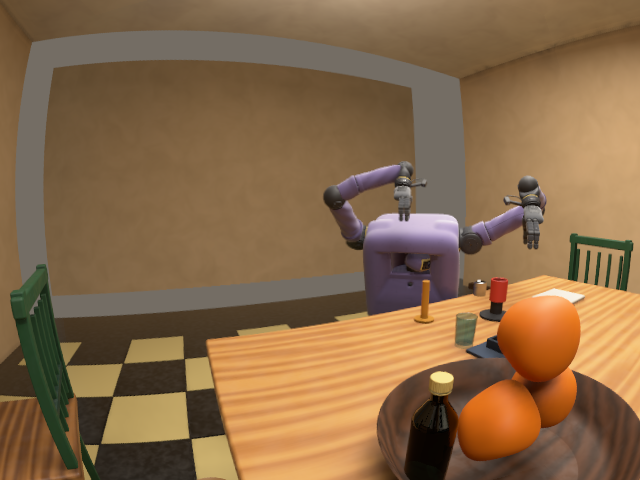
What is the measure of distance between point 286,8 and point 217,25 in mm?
739

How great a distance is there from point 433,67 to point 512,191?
191.6cm

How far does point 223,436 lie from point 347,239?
1182mm

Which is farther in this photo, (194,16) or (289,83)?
(289,83)

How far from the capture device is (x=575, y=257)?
5.285 feet

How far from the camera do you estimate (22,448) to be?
543 mm

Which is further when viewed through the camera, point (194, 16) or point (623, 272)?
point (194, 16)

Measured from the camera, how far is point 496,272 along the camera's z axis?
387.5 cm

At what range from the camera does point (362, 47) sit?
3.384 metres

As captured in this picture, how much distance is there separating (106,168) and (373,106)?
4416mm

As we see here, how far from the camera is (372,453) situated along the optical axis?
0.435 metres

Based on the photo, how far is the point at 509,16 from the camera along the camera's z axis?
2.300 m

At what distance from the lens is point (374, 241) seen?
1.345 m

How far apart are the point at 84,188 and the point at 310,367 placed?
15.127 ft

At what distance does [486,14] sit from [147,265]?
5115 millimetres

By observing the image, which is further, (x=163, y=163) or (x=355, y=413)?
(x=163, y=163)

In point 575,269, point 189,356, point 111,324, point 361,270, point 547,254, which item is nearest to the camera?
point 575,269

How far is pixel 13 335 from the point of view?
2.002 m

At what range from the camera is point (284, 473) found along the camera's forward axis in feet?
1.293

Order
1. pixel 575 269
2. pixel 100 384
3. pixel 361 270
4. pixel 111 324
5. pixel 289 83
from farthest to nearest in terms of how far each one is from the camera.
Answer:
pixel 361 270, pixel 289 83, pixel 111 324, pixel 100 384, pixel 575 269

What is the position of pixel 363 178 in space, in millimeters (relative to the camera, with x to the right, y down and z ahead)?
(162, -229, 1214)

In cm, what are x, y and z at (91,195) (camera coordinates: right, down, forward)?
(-320.1, -62.3, 386.6)

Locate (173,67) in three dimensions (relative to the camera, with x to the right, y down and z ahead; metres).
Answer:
(-2.158, -2.541, 4.112)
